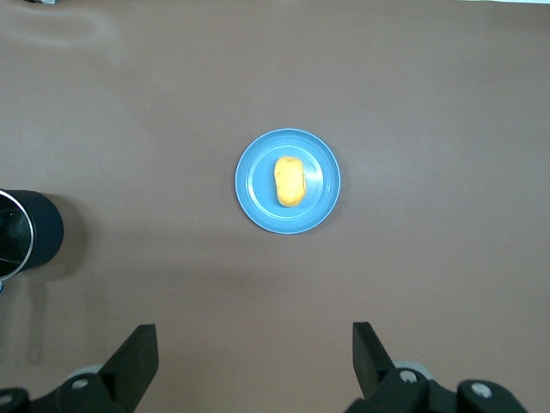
**Question:** Which gripper-frame move puts the fingers right at the potato (inches)?
**Answer:** right by 1.6 / up by 2.2 / forward by 17.3

